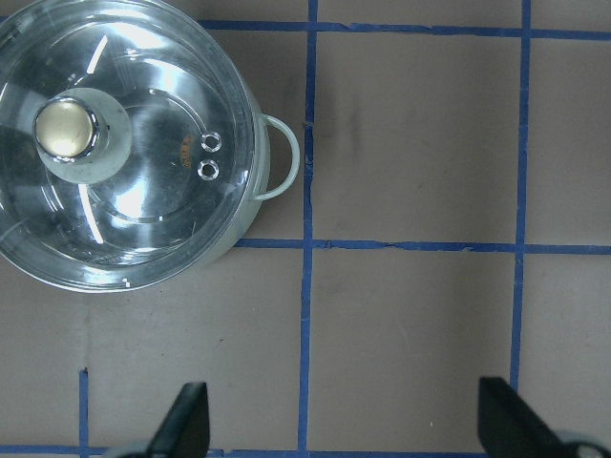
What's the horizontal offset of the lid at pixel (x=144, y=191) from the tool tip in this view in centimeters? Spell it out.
sixteen centimetres left
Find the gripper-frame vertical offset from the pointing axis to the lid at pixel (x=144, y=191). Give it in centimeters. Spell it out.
six centimetres up
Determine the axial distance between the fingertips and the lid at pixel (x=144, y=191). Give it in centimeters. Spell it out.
twenty-five centimetres
